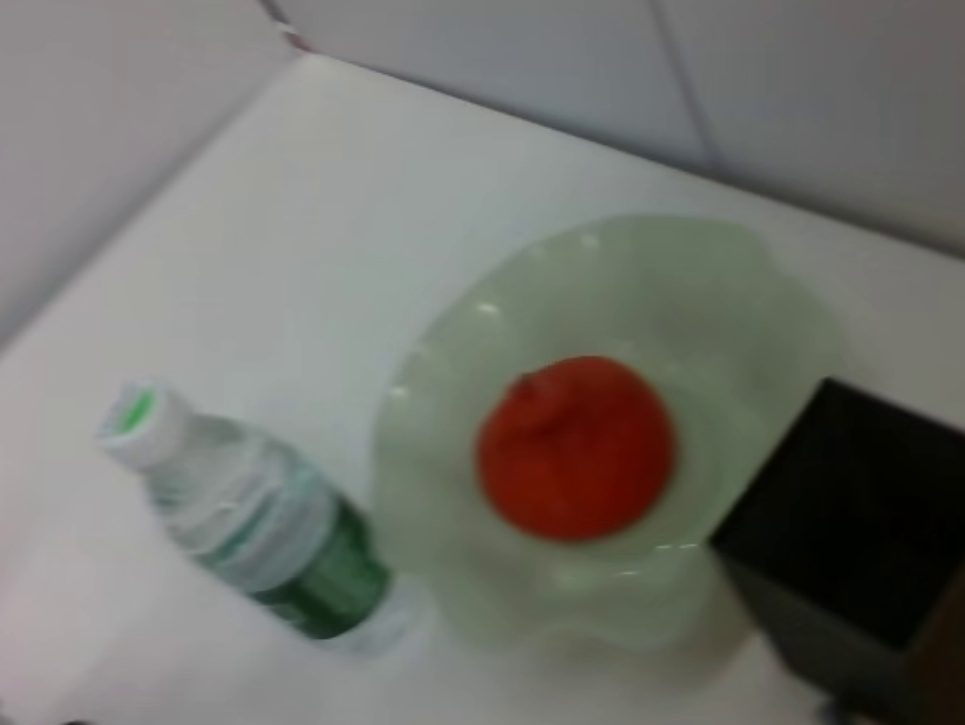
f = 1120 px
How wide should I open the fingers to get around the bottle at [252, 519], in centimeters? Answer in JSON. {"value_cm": 6.0}
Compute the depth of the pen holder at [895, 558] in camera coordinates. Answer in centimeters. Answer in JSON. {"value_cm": 44.5}
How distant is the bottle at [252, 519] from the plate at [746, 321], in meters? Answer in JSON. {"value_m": 0.229}
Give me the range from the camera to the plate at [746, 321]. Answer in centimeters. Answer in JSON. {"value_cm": 50.5}
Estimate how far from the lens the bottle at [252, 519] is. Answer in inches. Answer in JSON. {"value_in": 17.6}
